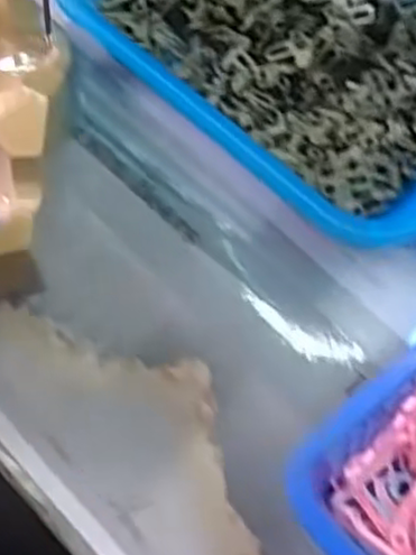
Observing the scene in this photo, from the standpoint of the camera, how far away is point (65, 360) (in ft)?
1.365

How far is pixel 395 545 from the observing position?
0.392 metres

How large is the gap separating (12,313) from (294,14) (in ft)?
0.798

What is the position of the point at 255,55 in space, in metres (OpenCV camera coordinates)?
(0.028, -0.135, 0.470)

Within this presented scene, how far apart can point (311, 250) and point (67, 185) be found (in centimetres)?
14.5

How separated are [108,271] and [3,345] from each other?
72mm

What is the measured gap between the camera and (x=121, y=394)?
413 millimetres

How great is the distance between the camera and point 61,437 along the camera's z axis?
1.320ft

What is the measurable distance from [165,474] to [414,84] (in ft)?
0.824

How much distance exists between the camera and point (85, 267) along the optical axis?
1.434ft

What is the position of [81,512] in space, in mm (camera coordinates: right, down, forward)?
(-64, 117, 392)

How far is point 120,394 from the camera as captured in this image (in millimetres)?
413

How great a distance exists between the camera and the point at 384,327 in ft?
1.490

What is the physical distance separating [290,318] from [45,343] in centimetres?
14.1

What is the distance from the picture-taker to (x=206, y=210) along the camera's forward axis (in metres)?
0.458

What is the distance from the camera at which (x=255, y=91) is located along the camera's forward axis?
0.453 metres

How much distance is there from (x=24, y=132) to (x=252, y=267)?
15.5 cm

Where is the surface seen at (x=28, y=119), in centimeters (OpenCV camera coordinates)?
(-9.5, -8.4, 39.8)
